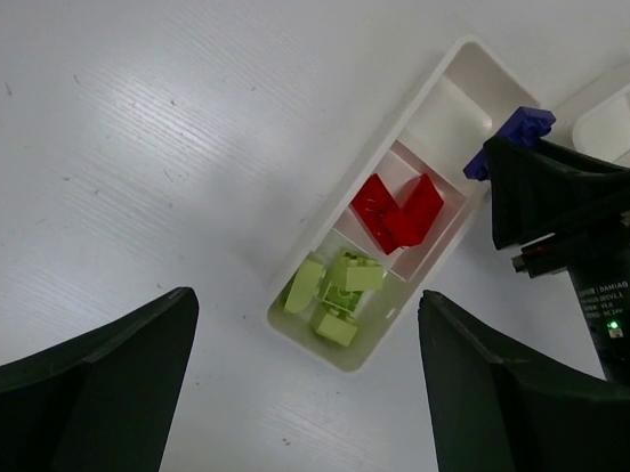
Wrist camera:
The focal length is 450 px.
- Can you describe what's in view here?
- A white bin with compartments sits on a pale surface, holding red blocks in the middle and green ones at one end, while a black gripper at the right holds a blue block over it.
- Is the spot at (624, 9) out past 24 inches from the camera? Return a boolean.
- False
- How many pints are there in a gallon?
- Eight pints
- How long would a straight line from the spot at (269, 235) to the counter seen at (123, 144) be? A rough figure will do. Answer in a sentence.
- A string stretched from the spot at (269, 235) to the counter seen at (123, 144) would measure 5 inches.
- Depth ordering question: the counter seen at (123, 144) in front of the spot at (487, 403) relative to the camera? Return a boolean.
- False
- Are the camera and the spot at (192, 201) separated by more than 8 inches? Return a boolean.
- True
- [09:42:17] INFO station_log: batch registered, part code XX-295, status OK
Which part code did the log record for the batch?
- The log recorded part code XX-295.
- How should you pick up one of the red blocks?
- Lower the gripper straight into its compartment and close gently on opposite sides of the block, without bumping the dividers.
